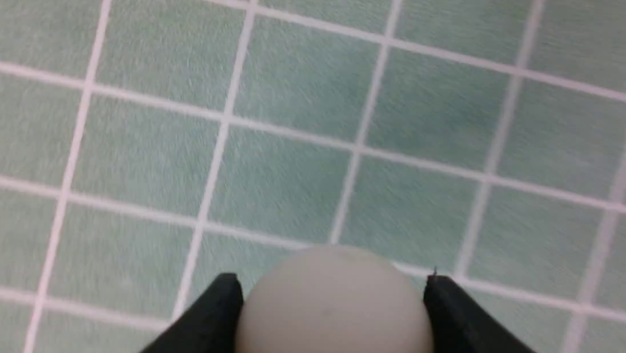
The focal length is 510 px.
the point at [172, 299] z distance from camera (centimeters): 21.3
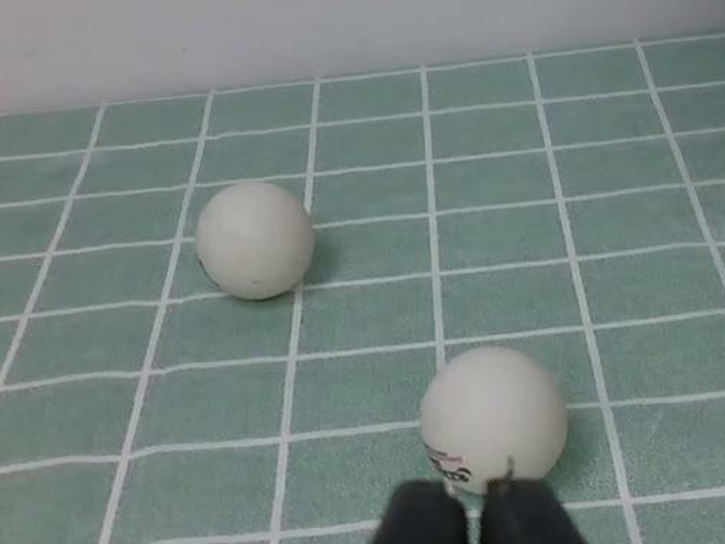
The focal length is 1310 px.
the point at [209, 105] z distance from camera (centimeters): 56.8
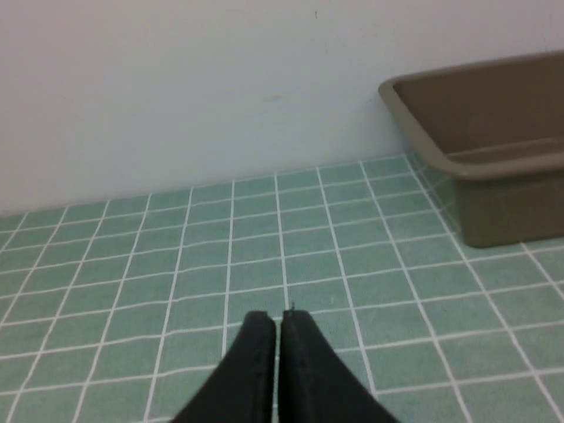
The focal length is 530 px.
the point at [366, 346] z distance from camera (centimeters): 35.7
